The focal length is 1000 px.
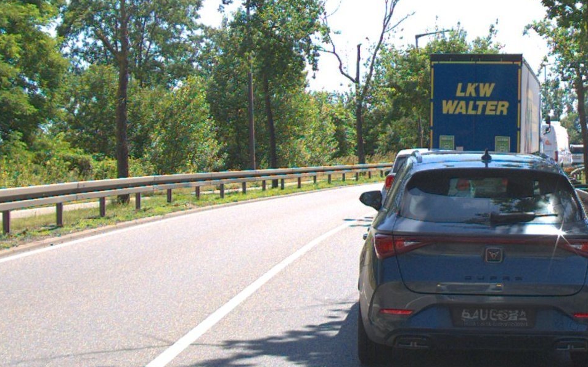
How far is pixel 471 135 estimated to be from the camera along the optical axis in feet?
89.4

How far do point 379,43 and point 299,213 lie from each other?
83.4 feet

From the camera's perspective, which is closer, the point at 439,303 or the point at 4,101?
the point at 439,303

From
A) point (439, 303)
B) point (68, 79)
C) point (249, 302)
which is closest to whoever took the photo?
point (439, 303)

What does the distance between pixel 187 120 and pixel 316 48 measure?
31.2 feet

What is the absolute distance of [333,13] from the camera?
43.5 meters

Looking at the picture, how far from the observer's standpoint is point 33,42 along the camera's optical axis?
130 ft

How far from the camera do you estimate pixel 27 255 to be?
45.3ft

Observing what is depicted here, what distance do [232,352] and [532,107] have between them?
27007 millimetres

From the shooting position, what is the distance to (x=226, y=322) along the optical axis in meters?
8.61

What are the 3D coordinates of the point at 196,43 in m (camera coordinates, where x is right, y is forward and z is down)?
(-5.78, 60.72, -8.04)

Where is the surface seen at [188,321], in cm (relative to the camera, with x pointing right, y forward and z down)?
(-89, 871, 111)

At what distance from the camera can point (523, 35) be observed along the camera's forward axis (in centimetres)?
2678

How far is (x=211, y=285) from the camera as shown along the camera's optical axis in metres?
10.9

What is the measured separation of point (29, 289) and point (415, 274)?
610cm

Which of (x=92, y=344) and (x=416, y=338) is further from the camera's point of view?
(x=92, y=344)

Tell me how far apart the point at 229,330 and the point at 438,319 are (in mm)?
2826

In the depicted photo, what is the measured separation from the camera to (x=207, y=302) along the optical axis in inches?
382

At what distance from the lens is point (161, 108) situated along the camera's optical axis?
49.1 metres

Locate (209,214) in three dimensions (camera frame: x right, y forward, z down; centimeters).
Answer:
(-180, 2197, 63)

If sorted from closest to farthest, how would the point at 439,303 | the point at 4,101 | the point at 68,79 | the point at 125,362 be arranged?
1. the point at 439,303
2. the point at 125,362
3. the point at 4,101
4. the point at 68,79

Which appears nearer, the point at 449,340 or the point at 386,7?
the point at 449,340

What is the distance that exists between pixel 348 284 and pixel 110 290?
8.14ft
